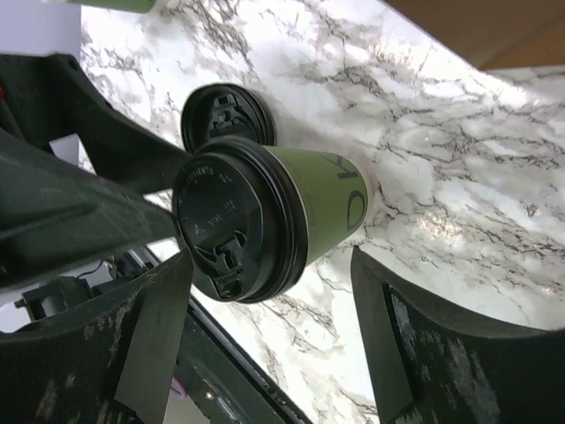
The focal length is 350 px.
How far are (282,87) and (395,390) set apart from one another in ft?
0.834

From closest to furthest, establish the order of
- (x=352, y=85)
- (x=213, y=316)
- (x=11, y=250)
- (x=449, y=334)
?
(x=449, y=334) → (x=11, y=250) → (x=352, y=85) → (x=213, y=316)

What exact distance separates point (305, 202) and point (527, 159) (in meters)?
0.127

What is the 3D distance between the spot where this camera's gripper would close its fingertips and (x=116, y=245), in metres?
0.070

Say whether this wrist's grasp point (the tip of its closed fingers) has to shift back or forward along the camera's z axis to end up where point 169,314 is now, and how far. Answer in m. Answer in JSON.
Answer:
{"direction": "back", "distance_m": 0.031}

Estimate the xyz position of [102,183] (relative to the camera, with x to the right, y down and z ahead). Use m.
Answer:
(-0.077, -0.013, 0.146)

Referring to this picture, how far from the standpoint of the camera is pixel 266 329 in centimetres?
36.2

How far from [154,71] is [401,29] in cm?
30.2

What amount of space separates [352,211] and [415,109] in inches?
3.08

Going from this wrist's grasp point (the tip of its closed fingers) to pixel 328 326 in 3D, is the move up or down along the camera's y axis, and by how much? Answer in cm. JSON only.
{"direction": "down", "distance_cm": 8.0}

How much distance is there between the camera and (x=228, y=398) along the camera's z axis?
0.433m

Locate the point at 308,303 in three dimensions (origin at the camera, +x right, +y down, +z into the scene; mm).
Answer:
(22, 82, 317)

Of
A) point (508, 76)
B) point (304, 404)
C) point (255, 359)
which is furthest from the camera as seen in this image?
point (255, 359)

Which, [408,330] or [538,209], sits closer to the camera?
[408,330]

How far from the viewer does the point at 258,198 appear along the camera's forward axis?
0.527 ft

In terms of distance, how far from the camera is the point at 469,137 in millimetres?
207

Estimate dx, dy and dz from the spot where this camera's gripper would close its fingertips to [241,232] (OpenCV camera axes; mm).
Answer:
(-15, -10, 22)

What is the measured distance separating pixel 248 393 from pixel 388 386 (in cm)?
35.7

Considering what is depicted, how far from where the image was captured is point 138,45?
42.2cm

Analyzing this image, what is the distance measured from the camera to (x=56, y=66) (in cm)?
21.4

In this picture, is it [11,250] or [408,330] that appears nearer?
[408,330]

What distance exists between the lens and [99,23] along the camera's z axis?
0.474 m

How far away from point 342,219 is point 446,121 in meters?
0.090

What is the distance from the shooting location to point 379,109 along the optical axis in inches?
9.47

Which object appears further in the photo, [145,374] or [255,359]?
[255,359]

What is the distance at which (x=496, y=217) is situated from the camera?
206 mm

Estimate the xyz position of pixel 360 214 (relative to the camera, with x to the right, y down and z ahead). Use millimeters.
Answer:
(52, 0, 237)
